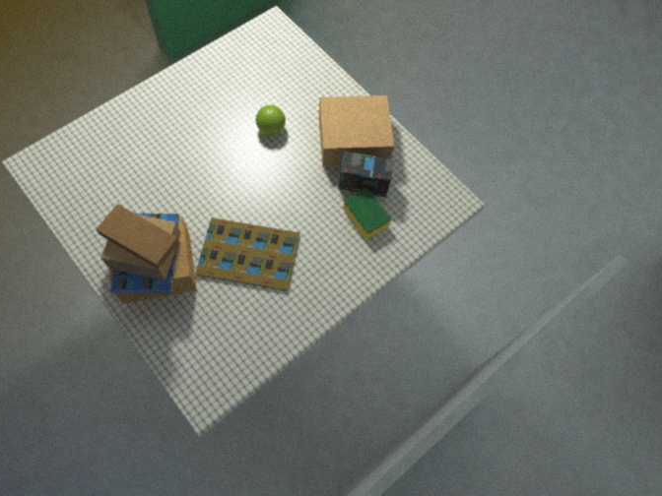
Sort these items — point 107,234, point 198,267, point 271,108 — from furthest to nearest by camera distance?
point 271,108
point 198,267
point 107,234

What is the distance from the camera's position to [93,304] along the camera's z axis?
213.8 cm

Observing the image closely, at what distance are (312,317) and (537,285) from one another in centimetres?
129.1

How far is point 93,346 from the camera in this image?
2074 millimetres

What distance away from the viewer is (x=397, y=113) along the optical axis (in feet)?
8.431

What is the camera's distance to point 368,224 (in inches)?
53.00

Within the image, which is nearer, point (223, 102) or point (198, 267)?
point (198, 267)

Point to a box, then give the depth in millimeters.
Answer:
[138, 236], 1143 millimeters

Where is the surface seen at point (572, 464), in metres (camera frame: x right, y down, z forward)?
(0.830, 0.743, 1.995)

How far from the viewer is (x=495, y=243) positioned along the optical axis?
7.639 feet

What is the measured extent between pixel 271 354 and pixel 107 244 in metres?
0.409

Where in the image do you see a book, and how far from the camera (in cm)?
[248,254], 133.1 cm

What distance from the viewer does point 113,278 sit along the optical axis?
1.193 meters

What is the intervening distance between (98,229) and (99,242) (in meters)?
0.204

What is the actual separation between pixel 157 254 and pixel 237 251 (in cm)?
23.9

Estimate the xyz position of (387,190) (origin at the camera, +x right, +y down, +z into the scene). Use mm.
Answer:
(136, -139, 1391)

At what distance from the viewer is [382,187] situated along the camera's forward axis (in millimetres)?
1382

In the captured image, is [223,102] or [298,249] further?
[223,102]

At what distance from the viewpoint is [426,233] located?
1.387 metres
